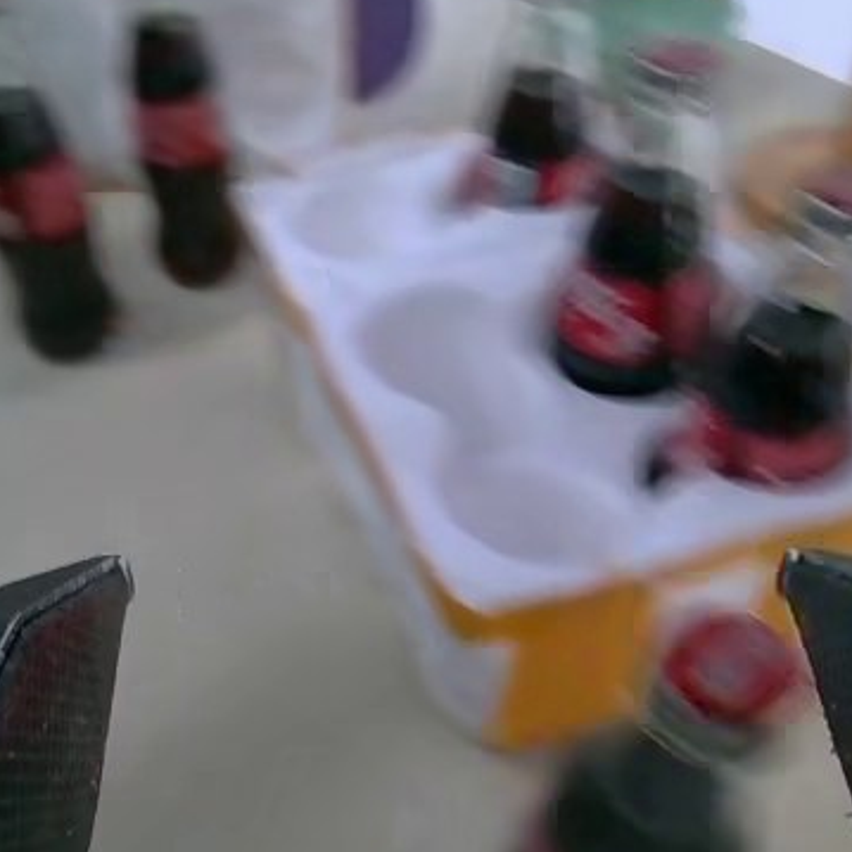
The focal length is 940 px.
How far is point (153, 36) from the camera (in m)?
0.433
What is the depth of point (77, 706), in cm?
8.4
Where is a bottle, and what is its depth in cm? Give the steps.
Pixel: (183, 153)
Opposite edges: (159, 11), (207, 285)
Size in pixels = √((207 − 159)² + (285 − 11)²) = 278 px
Physical size ≈ 14.2 cm
Distance = focal length × physical size ÷ size in pixels = 940 × 14.2 ÷ 278 = 48.0 cm
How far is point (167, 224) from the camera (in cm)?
50.2
